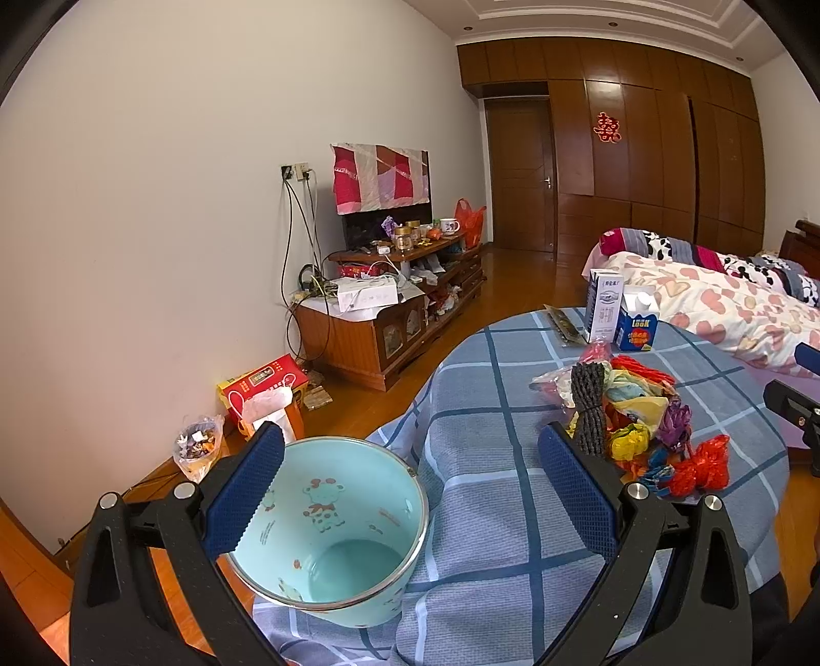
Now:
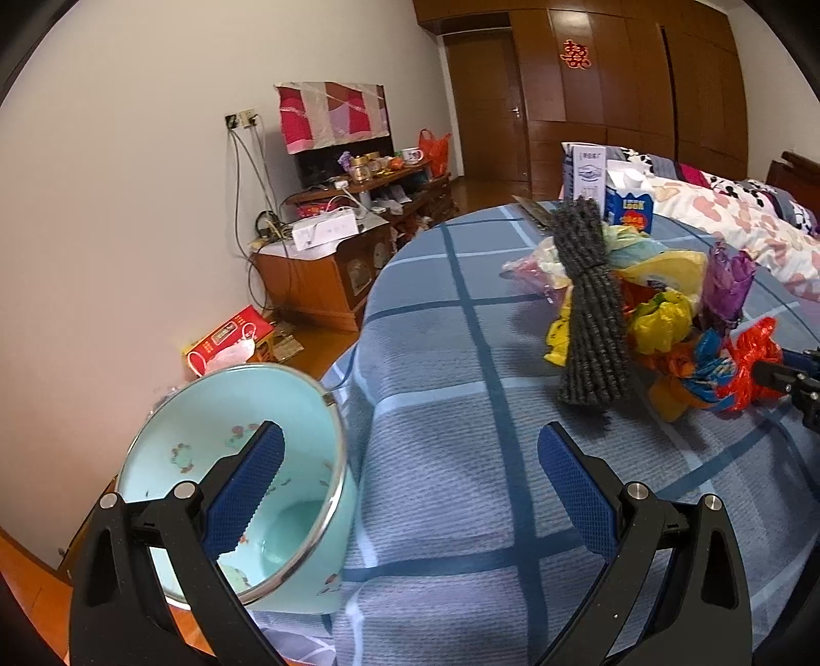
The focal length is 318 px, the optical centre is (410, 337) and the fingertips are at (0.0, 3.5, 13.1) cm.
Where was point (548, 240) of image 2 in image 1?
[567, 373]
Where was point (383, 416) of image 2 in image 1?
[451, 487]
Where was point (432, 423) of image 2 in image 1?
[484, 494]
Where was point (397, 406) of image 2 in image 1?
[461, 482]
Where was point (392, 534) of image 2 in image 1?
[452, 559]
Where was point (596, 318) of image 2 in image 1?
[588, 441]
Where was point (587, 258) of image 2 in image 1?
[589, 402]
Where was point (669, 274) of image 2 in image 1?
[641, 410]
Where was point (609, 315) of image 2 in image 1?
[596, 440]
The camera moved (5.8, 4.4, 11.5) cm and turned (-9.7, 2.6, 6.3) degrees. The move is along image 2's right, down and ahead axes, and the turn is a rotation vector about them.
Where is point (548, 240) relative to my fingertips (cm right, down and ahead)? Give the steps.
In image 1: (567, 373)
Lens distortion: too large to triangulate
Depth ≈ 22.4 cm
Right of the camera ≈ 10.8 cm
Down from the camera ≈ -7.6 cm
Offset = (right, down, depth) - fingertips = (10.8, -7.6, 22.4) - (0.0, 3.5, 13.1) = (10.8, -11.1, 9.3) cm
Between the fingers? no
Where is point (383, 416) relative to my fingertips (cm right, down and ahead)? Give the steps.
In image 1: (451, 487)
Lens distortion: too large to triangulate
Depth ≈ 19.1 cm
Right of the camera ≈ -1.7 cm
Down from the camera ≈ 4.9 cm
Offset = (right, down, depth) - fingertips = (-1.7, 4.9, 19.1) - (0.0, 3.5, 13.1) = (-1.7, 1.4, 6.0) cm
Between the fingers? no
